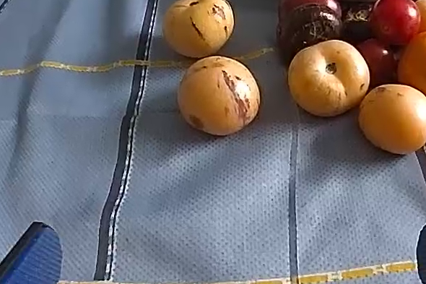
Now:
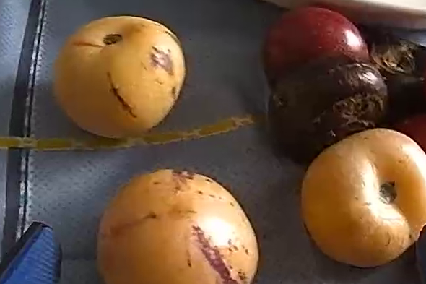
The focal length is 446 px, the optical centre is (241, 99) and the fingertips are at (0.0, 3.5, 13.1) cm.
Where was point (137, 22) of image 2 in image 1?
out of view
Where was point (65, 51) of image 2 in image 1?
[168, 12]
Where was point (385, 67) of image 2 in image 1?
[355, 19]
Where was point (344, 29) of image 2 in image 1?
out of view
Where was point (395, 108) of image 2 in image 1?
[354, 38]
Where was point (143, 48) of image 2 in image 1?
[209, 5]
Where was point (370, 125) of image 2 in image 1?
[327, 39]
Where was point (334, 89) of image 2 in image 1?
[303, 18]
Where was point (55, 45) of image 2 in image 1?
[163, 16]
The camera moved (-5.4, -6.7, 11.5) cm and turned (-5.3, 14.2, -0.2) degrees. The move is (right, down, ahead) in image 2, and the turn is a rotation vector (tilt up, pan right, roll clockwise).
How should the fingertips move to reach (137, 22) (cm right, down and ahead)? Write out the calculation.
In image 1: out of view, so can't triangulate
Depth by eye ≈ 14.9 cm
Right of the camera ≈ -3.6 cm
Down from the camera ≈ -2.7 cm
Offset = (right, down, depth) − fingertips = (-3.6, -2.7, 14.9) − (0.0, 3.5, 13.1) = (-3.6, -6.2, 1.8) cm
Would the fingertips close on that exact spot? no
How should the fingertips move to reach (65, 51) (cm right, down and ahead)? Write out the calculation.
In image 1: (168, 12)
Lens distortion: significant, but it mostly cancels in the depth
With the camera's turn undone = (168, 12) rotated by (5.3, -14.2, 0.2) degrees = (44, -41)
Shift in y = -41 − 51 = -92 px
Pixels from centre = -41 − 99 = -140 px
Depth = (focal length × move down − pixels from centre × move ahead) / shift = (446 × (-6.7) − (-140) × 11.5) / (-92) = (-2988.2 − (-1610)) / (-92) = -1378.2 / (-92) = 15.0 cm
Right of the camera ≈ -6.3 cm
Down from the camera ≈ -1.7 cm
Offset = (right, down, depth) − fingertips = (-6.3, -1.7, 15.0) − (0.0, 3.5, 13.1) = (-6.3, -5.2, 1.9) cm
Would the fingertips close on that exact spot? no
